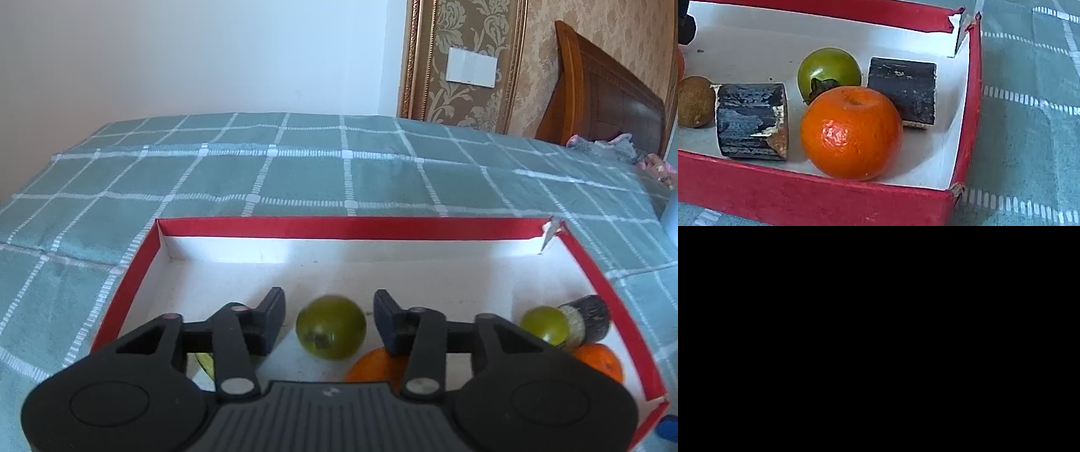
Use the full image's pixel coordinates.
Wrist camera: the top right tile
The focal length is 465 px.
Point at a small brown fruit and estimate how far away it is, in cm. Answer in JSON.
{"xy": [691, 101], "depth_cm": 21.8}
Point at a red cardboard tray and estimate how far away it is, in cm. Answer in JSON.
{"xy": [752, 176], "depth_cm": 15.9}
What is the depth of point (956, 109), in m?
0.25
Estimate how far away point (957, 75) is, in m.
0.28
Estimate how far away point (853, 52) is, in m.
0.30
